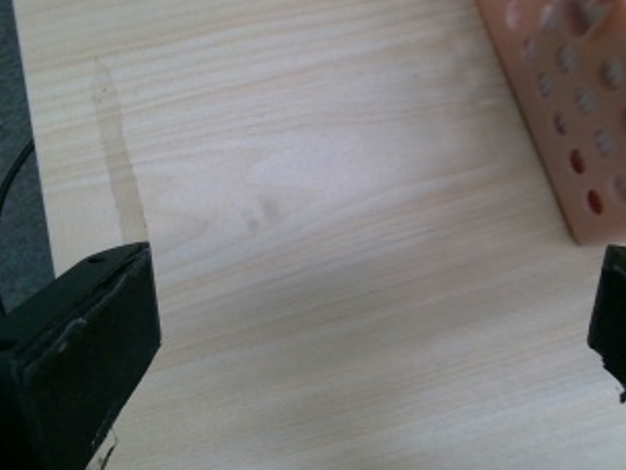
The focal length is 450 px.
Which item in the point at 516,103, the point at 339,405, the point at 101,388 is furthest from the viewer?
the point at 516,103

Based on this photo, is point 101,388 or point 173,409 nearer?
point 101,388

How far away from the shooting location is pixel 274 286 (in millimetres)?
168

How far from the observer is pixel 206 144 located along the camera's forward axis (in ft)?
0.591

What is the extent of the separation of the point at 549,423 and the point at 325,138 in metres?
0.135

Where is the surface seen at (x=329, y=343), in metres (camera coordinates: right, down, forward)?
(0.006, 0.040, 0.163)

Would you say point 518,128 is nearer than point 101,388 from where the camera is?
No

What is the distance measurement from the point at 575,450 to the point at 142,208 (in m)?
0.182

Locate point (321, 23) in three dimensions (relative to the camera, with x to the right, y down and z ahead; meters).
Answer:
(0.004, -0.090, 0.189)

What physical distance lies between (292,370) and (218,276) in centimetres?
4.4

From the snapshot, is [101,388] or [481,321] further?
[481,321]

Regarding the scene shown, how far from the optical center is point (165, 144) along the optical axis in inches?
7.12

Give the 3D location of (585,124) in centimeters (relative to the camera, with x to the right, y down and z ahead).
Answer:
(8.7, -3.5, 13.7)

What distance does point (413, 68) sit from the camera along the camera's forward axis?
0.184 metres

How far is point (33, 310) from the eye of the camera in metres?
0.067

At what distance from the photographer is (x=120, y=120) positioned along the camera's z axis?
0.184 m

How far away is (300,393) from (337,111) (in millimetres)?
110

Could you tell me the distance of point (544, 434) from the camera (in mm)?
153

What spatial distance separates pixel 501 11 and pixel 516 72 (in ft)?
0.079

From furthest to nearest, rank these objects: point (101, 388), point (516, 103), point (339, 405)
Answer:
point (516, 103) > point (339, 405) > point (101, 388)

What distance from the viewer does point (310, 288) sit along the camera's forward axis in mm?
167

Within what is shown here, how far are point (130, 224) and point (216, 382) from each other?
0.225ft

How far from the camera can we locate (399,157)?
0.176 meters
